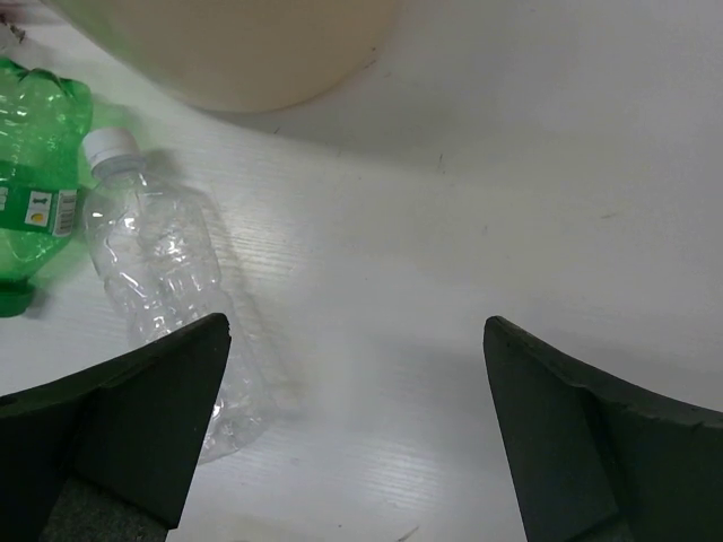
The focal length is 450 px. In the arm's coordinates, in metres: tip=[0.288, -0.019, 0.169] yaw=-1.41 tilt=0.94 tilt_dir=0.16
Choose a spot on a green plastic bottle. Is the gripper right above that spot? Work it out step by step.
Green plastic bottle: pixel (46, 110)
Spot straight below the gripper: (364, 310)
Error right in the image ≈ -0.201 m
Error up in the image ≈ 0.129 m
Image right, in the arm's axes = (cos(yaw), sin(yaw)) = (cos(-1.41), sin(-1.41)) = (0.160, -0.987)
Image up, in the arm's axes = (-sin(yaw), cos(yaw)) = (0.987, 0.160)
Move = error right × image right + error up × image up = -0.201 × (0.160, -0.987) + 0.129 × (0.987, 0.160) = (0.095, 0.219) m
New position = tip + move = (0.288, -0.019) + (0.095, 0.219) = (0.383, 0.200) m
Distance to move = √(0.095² + 0.219²) = 0.239 m
Lined up (within 0.02 m)? 0.239 ≥ 0.02, so no
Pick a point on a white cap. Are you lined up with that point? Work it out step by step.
White cap: pixel (106, 143)
Spot straight below the gripper: (364, 310)
Error right in the image ≈ -0.157 m
Error up in the image ≈ 0.104 m
Image right, in the arm's axes = (cos(yaw), sin(yaw)) = (cos(-1.41), sin(-1.41)) = (0.160, -0.987)
Image up, in the arm's axes = (-sin(yaw), cos(yaw)) = (0.987, 0.160)
Move = error right × image right + error up × image up = -0.157 × (0.160, -0.987) + 0.104 × (0.987, 0.160) = (0.078, 0.172) m
New position = tip + move = (0.288, -0.019) + (0.078, 0.172) = (0.366, 0.153) m
Distance to move = √(0.078² + 0.172²) = 0.189 m
Lined up (within 0.02 m)? 0.189 ≥ 0.02, so no
